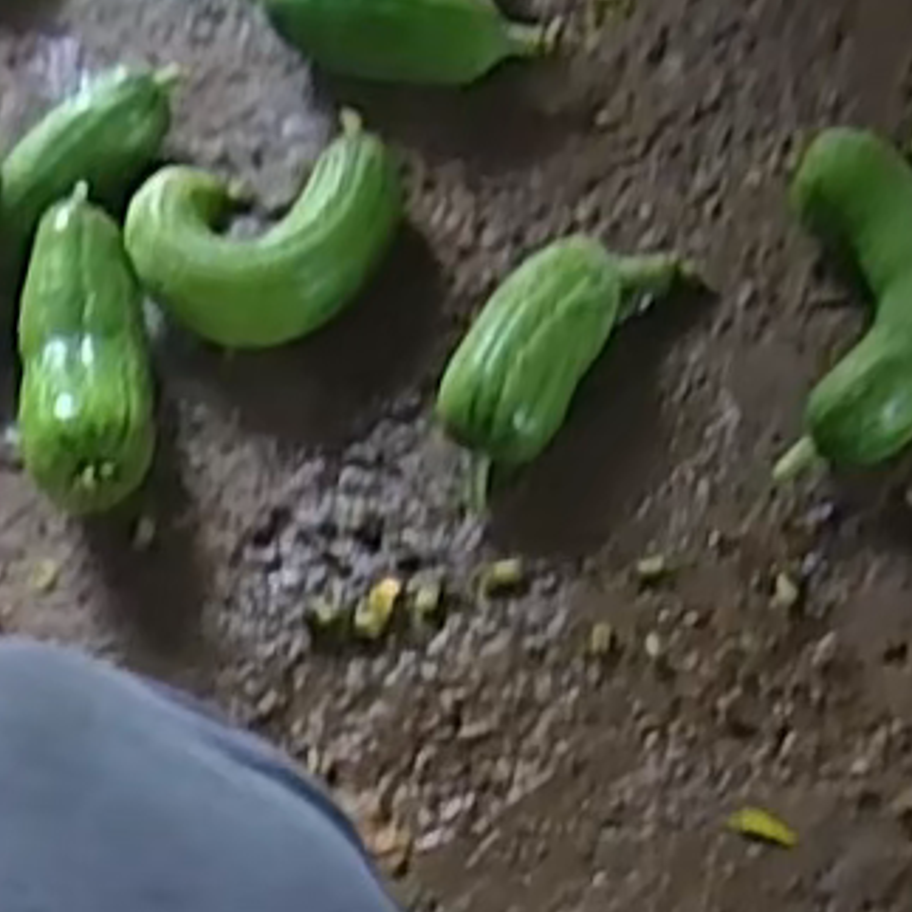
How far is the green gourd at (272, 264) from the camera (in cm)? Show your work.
Edges: (134, 273), (404, 190)
Real size ≈ 15.2 cm
Apparent size = √((404 − 134)² + (273 − 190)²) = 282 px
Focal length ≈ 1620 px
Distance from the camera = focal length × real size / apparent size = 1620 × 15.2 / 282 = 87.3 cm
